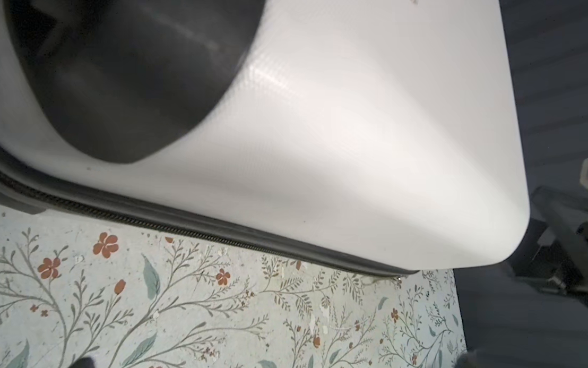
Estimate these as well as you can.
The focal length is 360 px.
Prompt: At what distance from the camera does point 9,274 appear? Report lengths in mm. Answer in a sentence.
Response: The distance between the lens and point 9,274 is 202 mm.

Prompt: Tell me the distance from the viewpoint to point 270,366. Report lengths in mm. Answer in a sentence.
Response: Point 270,366 is at a depth of 342 mm.

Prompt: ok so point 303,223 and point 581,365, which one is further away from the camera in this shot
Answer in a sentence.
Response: As for point 303,223 and point 581,365, the farther away is point 581,365.

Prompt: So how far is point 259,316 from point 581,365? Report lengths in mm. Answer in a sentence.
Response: The distance from point 259,316 to point 581,365 is 637 mm.

